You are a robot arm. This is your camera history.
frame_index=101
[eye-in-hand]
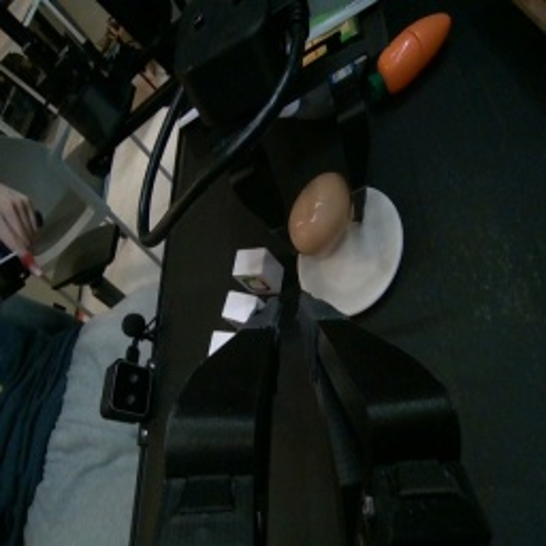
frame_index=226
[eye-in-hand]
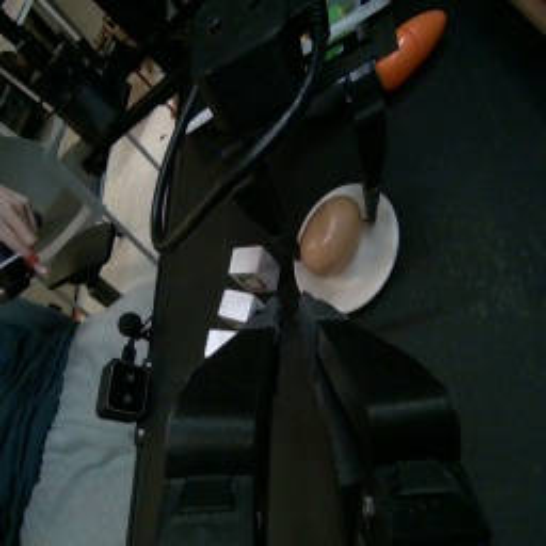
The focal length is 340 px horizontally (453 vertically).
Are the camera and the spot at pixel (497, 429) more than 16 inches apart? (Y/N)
N
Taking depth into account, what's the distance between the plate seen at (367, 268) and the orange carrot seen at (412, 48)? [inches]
6.6 inches
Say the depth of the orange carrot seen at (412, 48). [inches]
12.4 inches
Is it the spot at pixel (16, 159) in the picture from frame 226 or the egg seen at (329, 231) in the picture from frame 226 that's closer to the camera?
the egg seen at (329, 231) in the picture from frame 226
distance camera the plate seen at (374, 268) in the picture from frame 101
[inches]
11.3 inches
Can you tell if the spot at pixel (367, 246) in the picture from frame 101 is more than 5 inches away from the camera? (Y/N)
Y
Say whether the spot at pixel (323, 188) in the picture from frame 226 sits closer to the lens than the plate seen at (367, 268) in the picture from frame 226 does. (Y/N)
N
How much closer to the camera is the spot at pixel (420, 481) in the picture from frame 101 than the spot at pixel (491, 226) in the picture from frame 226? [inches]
7.1 inches
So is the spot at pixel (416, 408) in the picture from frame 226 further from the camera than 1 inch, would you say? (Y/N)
Y
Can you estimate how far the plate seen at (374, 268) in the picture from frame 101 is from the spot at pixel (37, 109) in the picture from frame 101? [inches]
186.3 inches
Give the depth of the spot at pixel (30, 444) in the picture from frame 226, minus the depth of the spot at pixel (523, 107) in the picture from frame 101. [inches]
13.2 inches
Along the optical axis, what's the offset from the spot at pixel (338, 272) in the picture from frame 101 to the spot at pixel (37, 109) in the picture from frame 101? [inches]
138.3 inches
